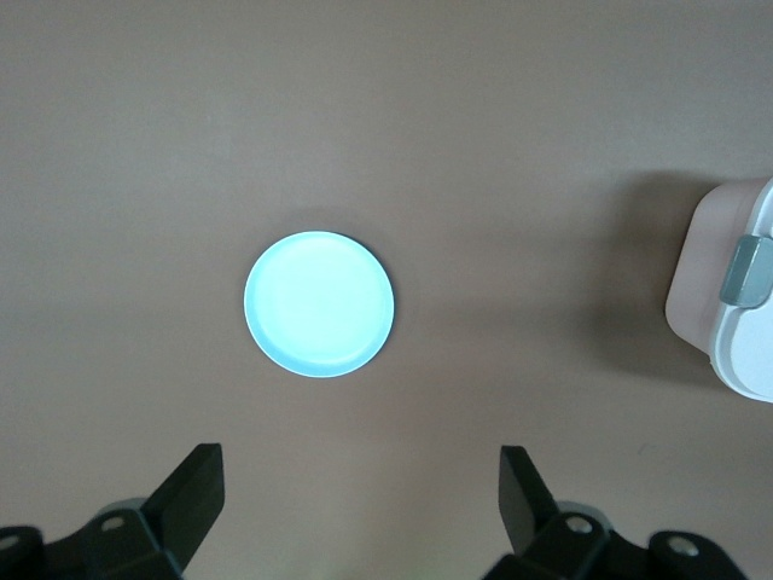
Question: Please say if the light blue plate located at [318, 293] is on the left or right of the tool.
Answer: Hmm, left.

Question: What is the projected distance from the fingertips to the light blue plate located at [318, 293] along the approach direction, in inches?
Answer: 16.9 in in the pointing direction.

